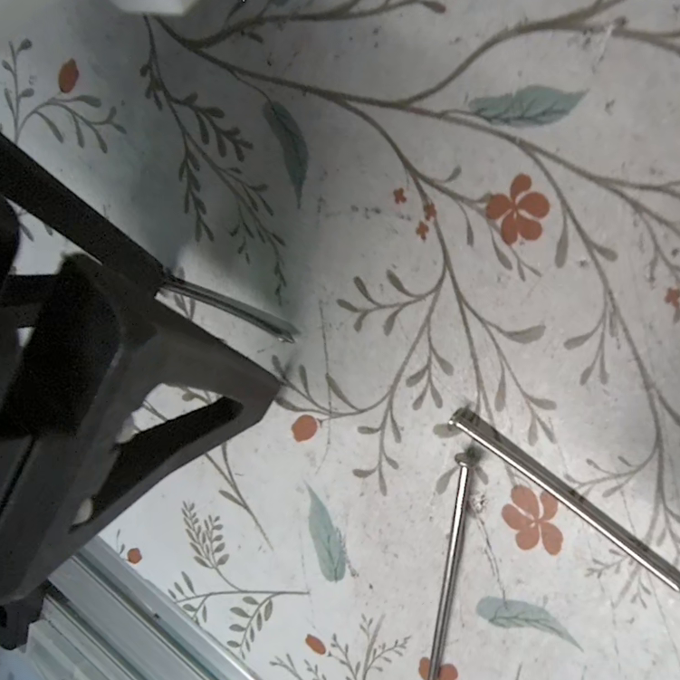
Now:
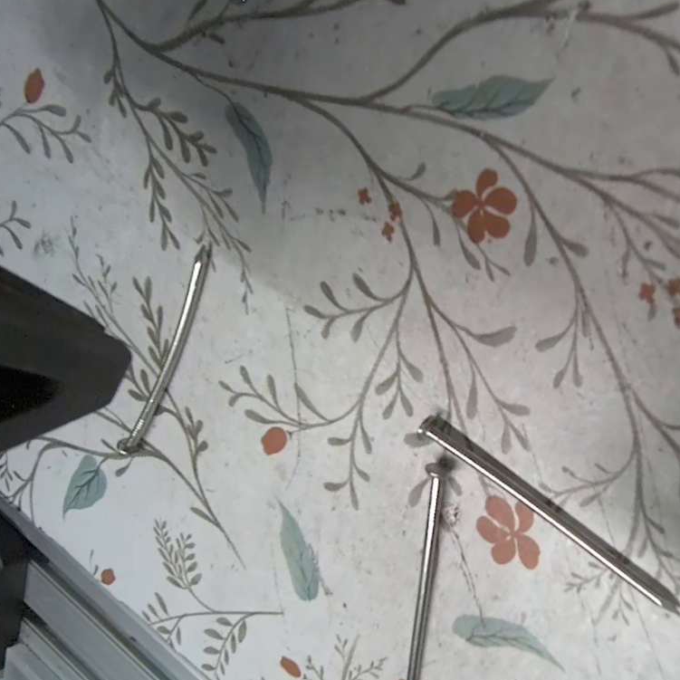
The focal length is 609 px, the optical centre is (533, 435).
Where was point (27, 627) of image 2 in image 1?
[50, 604]
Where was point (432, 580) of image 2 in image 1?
[457, 564]
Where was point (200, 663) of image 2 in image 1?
[225, 639]
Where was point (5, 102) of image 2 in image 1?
[39, 91]
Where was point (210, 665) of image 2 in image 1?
[235, 642]
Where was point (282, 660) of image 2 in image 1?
[308, 638]
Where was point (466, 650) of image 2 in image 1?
[489, 630]
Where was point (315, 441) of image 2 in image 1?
[345, 429]
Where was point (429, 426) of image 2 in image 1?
[459, 418]
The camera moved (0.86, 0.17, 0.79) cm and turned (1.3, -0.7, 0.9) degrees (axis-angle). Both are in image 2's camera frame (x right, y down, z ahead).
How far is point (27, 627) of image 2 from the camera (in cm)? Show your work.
Same point in image 1: (50, 604)
Lens distortion: small, but non-square pixels can throw off triangulation
Depth by eye ≈ 26.0 cm
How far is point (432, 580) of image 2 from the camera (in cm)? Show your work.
Same point in image 1: (457, 564)
Lens distortion: small, but non-square pixels can throw off triangulation
Depth by eye ≈ 16.9 cm
